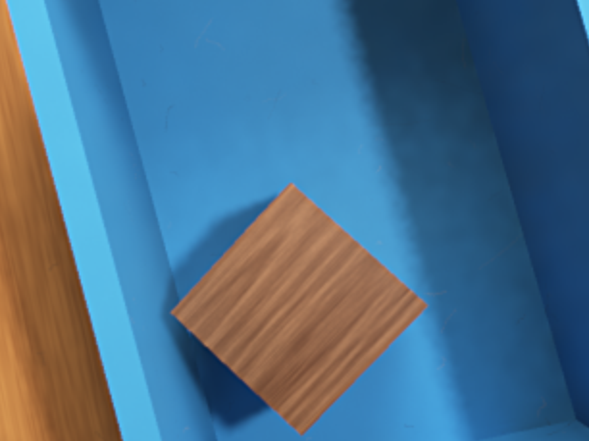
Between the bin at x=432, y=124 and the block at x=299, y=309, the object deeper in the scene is the bin.
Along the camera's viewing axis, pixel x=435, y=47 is 217 millimeters out.
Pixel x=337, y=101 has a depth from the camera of 217 millimeters.
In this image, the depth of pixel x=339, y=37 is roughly 217 millimeters.
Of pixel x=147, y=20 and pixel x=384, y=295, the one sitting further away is pixel x=147, y=20.
